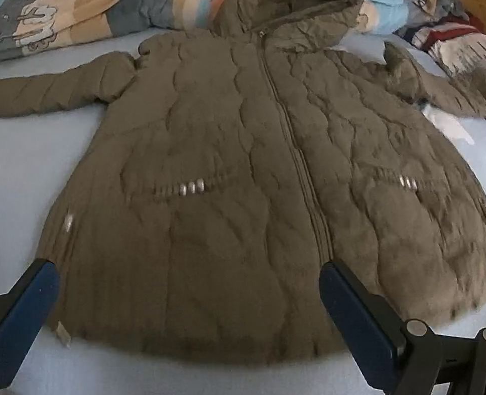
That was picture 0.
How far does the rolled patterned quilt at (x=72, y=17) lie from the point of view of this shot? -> 623 millimeters
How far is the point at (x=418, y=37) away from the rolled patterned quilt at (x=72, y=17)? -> 1033 millimeters
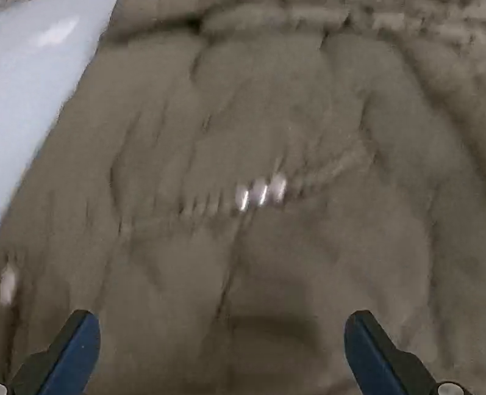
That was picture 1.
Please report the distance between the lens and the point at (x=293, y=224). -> 176 millimeters
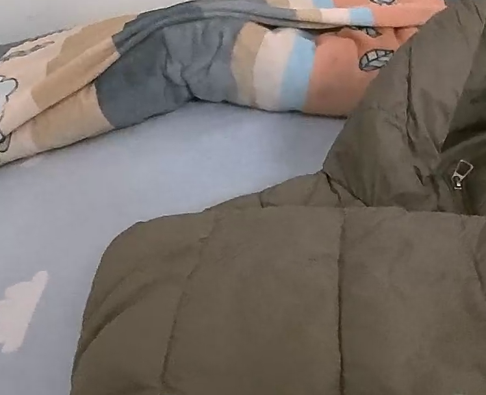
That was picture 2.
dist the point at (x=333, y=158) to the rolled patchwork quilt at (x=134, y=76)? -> 304 millimeters
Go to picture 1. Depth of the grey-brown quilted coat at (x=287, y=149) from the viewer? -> 201 millimeters
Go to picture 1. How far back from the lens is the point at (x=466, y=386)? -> 124 millimeters
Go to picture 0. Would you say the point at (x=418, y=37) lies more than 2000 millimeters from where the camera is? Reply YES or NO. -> NO
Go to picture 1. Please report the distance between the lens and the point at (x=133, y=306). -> 153 millimeters
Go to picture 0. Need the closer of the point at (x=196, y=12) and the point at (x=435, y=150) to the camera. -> The point at (x=435, y=150)
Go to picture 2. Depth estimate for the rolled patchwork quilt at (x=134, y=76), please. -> 494 millimeters
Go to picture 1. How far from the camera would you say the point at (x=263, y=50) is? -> 263 millimeters
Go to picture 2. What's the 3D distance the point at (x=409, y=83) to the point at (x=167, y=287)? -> 238 millimeters
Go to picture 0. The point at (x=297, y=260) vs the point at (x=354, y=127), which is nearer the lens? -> The point at (x=297, y=260)
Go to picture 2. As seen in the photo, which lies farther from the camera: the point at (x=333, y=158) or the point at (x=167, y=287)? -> The point at (x=333, y=158)
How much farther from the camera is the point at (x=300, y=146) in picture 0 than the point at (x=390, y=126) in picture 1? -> 173 millimeters
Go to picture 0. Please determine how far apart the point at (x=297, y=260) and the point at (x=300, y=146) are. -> 158 millimeters
